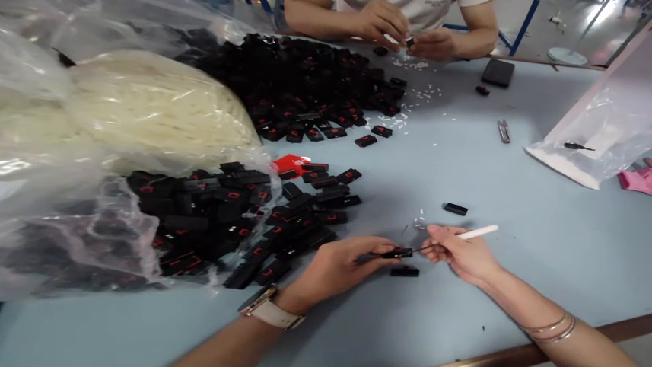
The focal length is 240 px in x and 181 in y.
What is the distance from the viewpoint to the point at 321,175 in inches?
18.15

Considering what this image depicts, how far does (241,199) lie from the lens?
16.34 inches

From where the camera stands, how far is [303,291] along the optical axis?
0.286 m

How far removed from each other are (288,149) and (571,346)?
0.564 metres

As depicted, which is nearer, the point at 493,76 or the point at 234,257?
the point at 234,257

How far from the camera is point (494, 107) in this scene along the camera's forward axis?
0.516m

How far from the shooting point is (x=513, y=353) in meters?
0.207

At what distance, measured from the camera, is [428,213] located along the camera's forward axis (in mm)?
364

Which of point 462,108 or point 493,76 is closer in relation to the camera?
point 462,108

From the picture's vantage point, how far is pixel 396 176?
429 mm

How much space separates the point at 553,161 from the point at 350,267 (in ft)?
1.524

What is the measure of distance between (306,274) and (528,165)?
454 mm

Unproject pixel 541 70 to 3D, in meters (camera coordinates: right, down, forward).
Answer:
(0.618, -0.486, 0.596)

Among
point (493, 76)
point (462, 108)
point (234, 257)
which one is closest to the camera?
point (234, 257)

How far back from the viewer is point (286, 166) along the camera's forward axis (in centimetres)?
47.9

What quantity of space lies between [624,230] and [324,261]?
49.8 centimetres

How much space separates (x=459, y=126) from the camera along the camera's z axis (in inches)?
19.19

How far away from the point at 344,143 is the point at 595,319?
0.569 meters

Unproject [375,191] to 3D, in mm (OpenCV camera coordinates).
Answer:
(73, 16, 416)

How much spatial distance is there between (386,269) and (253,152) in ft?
0.979

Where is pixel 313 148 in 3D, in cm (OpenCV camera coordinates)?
(-1.7, -8.2, 51.0)

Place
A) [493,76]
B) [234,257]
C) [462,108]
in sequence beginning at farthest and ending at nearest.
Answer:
[493,76] → [462,108] → [234,257]
